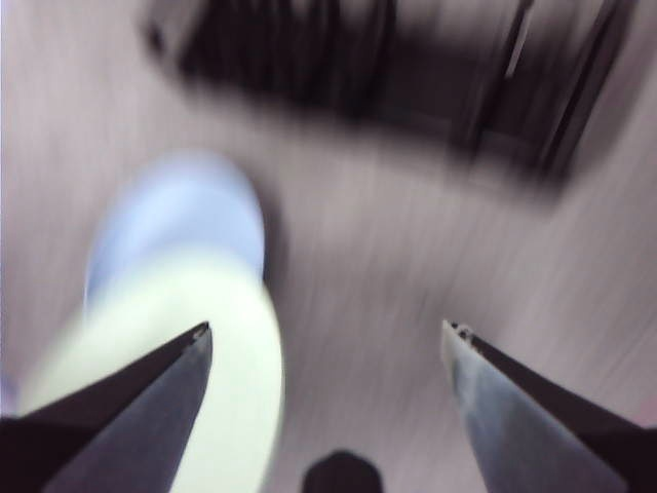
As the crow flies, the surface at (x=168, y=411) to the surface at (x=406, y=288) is 28.7 cm.
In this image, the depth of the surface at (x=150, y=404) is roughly 9.2 cm.
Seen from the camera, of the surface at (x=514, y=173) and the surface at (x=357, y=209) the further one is the surface at (x=357, y=209).
